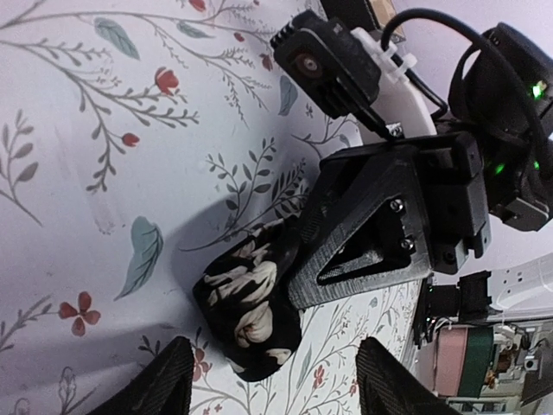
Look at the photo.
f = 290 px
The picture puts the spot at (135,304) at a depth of 8.4 centimetres.
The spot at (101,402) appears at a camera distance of 6.6 centimetres.
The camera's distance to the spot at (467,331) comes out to 65.4 centimetres.
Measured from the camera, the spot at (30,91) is 6.1 centimetres away.
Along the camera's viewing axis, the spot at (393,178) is 12.1 centimetres out.
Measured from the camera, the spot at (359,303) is 23.0 centimetres away.
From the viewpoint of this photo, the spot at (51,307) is 6.2 centimetres away.
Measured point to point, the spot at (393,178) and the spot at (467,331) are 81.7 centimetres apart.
